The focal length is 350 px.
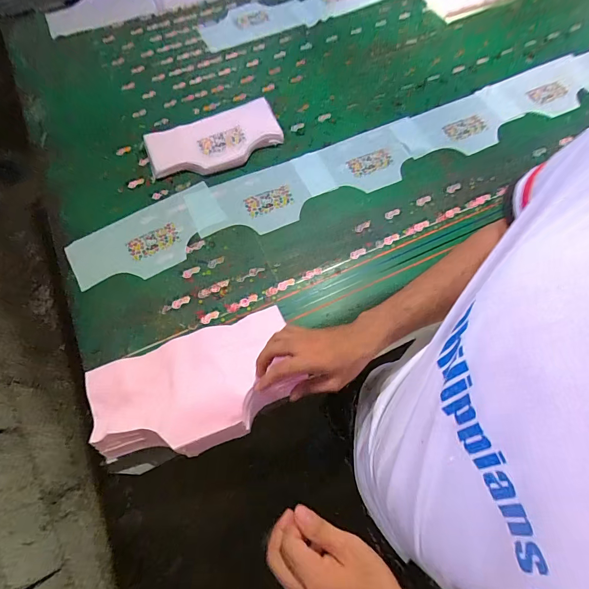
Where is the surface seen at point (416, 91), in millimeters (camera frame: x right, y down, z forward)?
(311, -518, 885)

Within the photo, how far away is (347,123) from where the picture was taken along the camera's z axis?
82.7cm

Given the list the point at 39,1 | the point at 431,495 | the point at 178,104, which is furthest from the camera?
the point at 39,1

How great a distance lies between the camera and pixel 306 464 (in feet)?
5.140

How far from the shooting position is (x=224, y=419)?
0.499 metres

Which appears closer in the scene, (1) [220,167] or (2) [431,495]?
(2) [431,495]

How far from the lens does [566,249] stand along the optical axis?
0.217 metres

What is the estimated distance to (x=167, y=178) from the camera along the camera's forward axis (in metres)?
0.756

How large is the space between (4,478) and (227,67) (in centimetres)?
127.2

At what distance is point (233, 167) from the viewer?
77.6 cm

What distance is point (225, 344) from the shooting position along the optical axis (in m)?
0.564

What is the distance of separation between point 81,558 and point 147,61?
1450 mm

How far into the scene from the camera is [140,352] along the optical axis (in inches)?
23.49

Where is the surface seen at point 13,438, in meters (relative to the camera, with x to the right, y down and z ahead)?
(-0.869, 0.447, 1.075)

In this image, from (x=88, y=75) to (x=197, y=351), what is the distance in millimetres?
837

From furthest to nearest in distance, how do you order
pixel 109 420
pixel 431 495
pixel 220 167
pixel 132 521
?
pixel 132 521, pixel 220 167, pixel 109 420, pixel 431 495

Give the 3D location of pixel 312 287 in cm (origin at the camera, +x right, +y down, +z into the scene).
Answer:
(3.5, -1.3, 65.7)

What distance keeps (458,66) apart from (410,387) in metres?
0.951

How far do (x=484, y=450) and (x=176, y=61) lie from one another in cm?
110.5

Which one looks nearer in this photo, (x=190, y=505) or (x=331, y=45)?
(x=331, y=45)

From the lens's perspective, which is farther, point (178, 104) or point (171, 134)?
point (178, 104)

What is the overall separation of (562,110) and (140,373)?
111.9 cm

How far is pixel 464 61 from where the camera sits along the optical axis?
92.7 cm
